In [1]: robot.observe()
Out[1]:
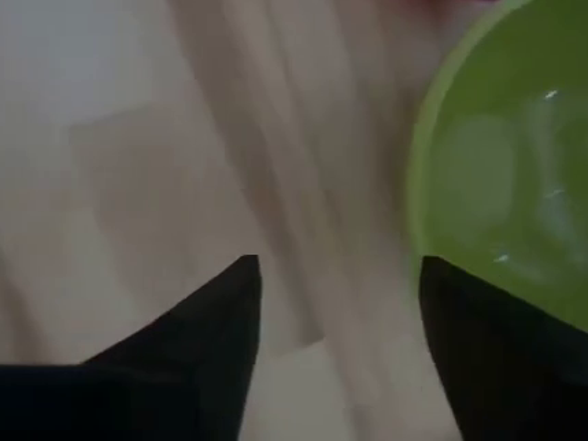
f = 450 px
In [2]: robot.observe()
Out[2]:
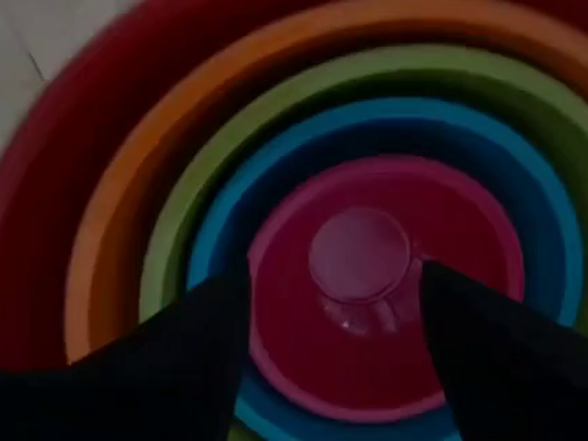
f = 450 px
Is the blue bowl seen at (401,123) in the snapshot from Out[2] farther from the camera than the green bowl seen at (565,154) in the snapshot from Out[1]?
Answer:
no
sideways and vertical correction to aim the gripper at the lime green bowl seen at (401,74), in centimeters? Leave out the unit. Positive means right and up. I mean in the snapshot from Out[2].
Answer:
[2.3, 4.2]
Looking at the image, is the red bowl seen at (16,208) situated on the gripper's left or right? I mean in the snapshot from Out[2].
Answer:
left
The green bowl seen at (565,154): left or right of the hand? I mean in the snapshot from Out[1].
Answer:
right
